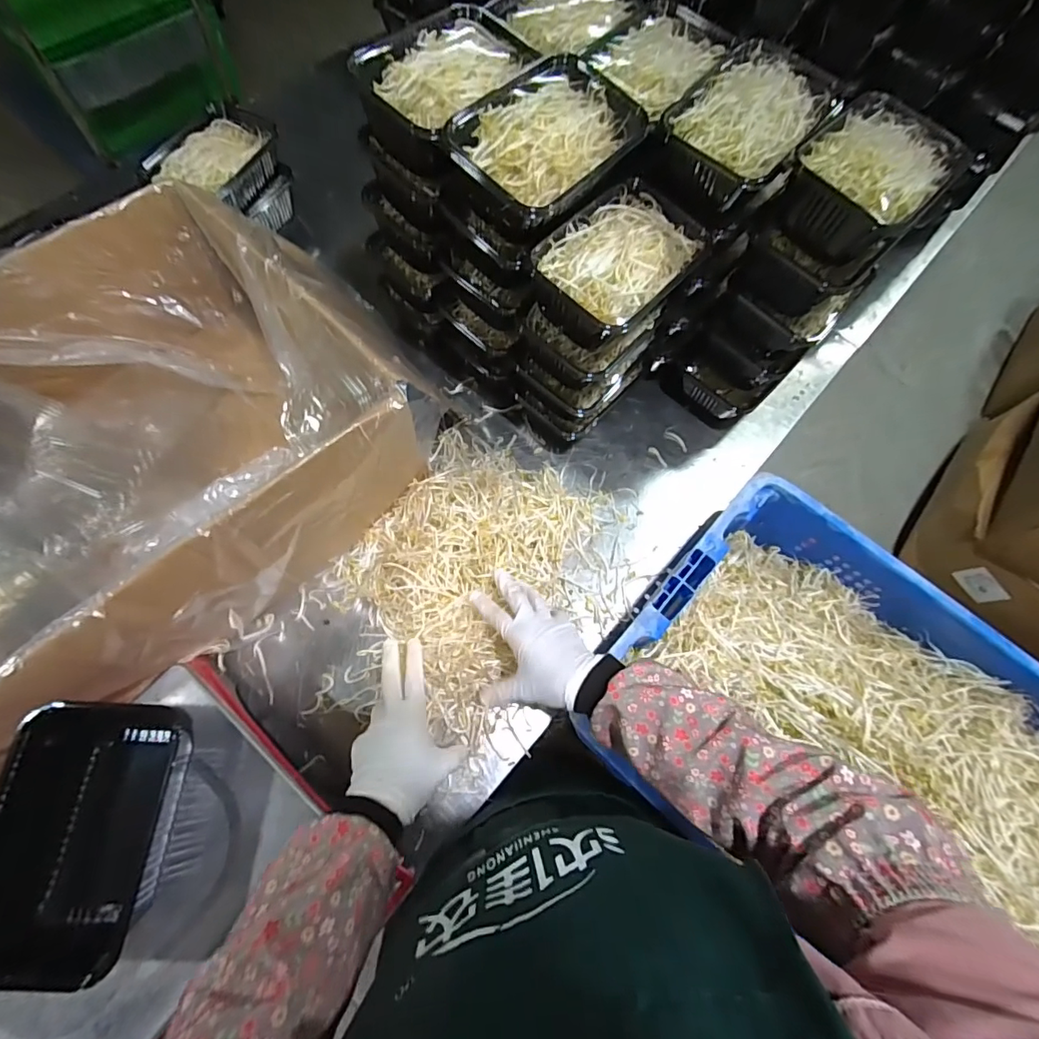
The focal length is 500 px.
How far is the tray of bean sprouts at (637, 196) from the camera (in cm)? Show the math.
Edge pixels: (549, 317), (677, 205)
Real span ~ 17.5 cm
Span in the image = sqrt((677 - 549)**2 + (317 - 205)**2) = 170 px
Depth = focal length * real span / span in the image = 500 * 17.5 / 170 = 51.5 cm
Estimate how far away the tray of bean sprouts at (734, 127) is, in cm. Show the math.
Edge pixels: (678, 193), (816, 66)
Real span ~ 19.1 cm
Span in the image = sqrt((816 - 678)**2 + (193 - 66)**2) = 188 px
Depth = focal length * real span / span in the image = 500 * 19.1 / 188 = 50.8 cm
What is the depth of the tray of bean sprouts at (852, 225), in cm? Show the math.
Edge pixels: (919, 114), (807, 256)
Real span ~ 18.0 cm
Span in the image = sqrt((919 - 807)**2 + (256 - 114)**2) = 181 px
Depth = focal length * real span / span in the image = 500 * 18.0 / 181 = 49.7 cm
